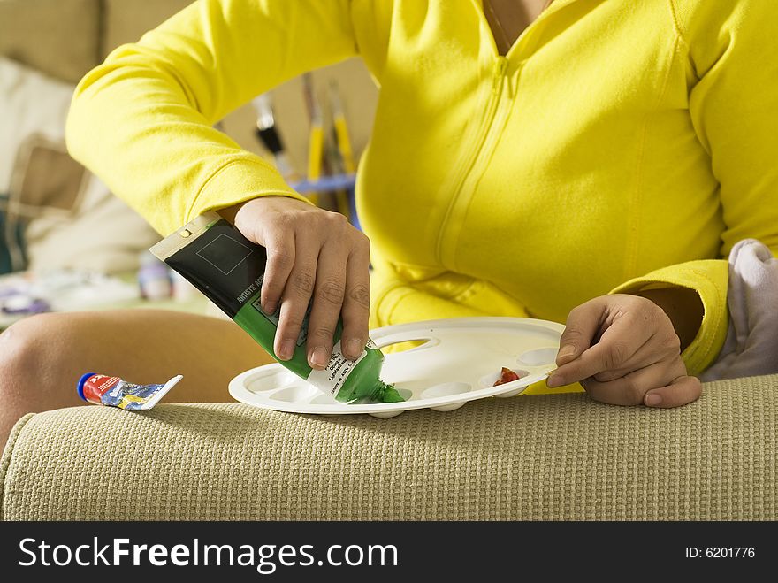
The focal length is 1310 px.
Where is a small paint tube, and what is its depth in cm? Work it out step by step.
Location: (122, 391)
Edges: (78, 389), (174, 386)
Span in pixels = √((174 − 78)² + (389 − 386)²) = 96 px
Actual span ≈ 9.1 cm
Distance = focal length × actual span / span in pixels = 1310 × 9.1 / 96 = 124.2 cm
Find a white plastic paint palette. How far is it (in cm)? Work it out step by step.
Location: (425, 368)
Edges: (234, 397), (558, 344)
Span in pixels = √((558 − 234)² + (397 − 344)²) = 328 px
Actual span ≈ 32.2 cm
Distance = focal length × actual span / span in pixels = 1310 × 32.2 / 328 = 128.6 cm
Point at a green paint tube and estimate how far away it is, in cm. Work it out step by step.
Location: (241, 303)
Edges: (176, 232), (393, 402)
Span in pixels = √((393 − 176)² + (402 − 232)²) = 276 px
Actual span ≈ 24.4 cm
Distance = focal length × actual span / span in pixels = 1310 × 24.4 / 276 = 115.8 cm
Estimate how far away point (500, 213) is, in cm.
146.9
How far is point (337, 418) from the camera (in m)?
1.18
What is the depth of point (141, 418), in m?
1.20
